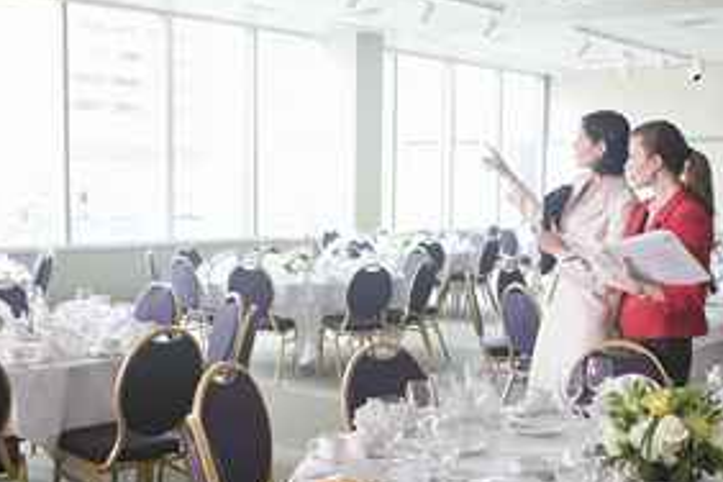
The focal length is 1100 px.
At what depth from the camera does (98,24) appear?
1383 cm

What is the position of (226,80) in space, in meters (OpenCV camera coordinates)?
(-1.85, -2.19, 15.41)

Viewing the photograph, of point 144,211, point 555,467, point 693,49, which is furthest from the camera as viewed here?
point 693,49

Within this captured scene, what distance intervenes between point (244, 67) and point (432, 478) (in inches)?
517

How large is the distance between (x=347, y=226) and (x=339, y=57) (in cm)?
238

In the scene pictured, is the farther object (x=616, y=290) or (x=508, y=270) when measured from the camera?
(x=508, y=270)

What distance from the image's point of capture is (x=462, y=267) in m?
13.2

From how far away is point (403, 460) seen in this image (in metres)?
3.09

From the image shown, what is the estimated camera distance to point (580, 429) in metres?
3.60

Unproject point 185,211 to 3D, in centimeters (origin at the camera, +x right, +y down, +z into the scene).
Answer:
(-238, -39, 1507)

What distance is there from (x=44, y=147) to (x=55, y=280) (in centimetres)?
165

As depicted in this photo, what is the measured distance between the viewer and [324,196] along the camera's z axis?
15791 mm

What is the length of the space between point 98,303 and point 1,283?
5.23 feet

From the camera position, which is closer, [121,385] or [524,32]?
[121,385]

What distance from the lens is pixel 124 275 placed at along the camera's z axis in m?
14.0

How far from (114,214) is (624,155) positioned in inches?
422

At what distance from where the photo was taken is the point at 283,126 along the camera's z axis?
53.1 ft

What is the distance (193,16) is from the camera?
14.7 m

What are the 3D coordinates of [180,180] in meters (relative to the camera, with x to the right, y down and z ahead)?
(-2.42, -0.80, 14.95)

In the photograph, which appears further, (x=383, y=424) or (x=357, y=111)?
(x=357, y=111)

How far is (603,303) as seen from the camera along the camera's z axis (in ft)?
14.5

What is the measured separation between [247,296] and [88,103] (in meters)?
5.98

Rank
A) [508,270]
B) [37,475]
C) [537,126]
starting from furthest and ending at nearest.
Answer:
[537,126] > [508,270] > [37,475]
